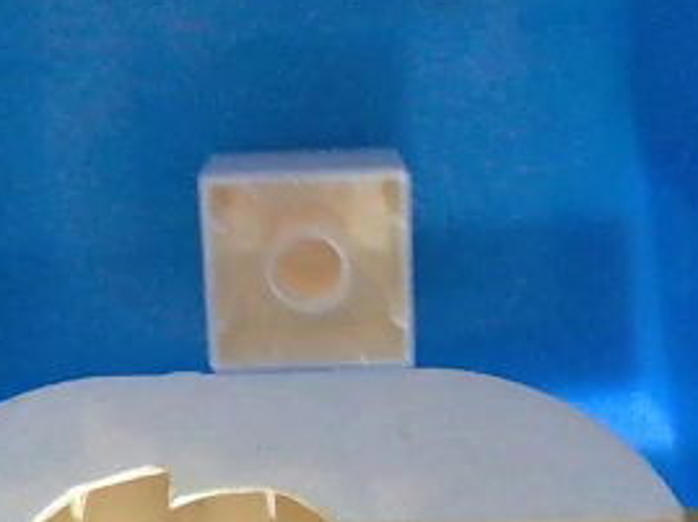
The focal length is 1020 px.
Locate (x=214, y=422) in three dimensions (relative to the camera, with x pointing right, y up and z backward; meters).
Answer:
(-0.012, -0.014, -0.088)

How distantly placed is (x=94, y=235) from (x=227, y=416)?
0.095m

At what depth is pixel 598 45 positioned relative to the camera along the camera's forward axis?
170mm

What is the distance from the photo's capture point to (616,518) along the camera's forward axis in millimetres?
82

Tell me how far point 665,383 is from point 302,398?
10.8cm

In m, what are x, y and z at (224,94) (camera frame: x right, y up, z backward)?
(-0.021, 0.028, -0.170)

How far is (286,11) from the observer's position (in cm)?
16.7

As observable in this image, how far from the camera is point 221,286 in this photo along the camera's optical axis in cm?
15.7

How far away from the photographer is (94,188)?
0.570 feet

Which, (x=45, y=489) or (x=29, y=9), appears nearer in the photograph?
(x=45, y=489)

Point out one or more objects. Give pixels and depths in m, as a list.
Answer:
- smaller cream lego [307,261]: 0.156 m

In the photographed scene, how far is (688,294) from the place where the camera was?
0.168 meters

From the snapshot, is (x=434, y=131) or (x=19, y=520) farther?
(x=434, y=131)

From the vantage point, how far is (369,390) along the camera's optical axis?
9.2 cm

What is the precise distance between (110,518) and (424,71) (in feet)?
0.349

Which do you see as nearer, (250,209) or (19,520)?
(19,520)

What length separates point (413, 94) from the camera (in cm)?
17.2

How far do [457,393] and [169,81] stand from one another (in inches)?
3.80
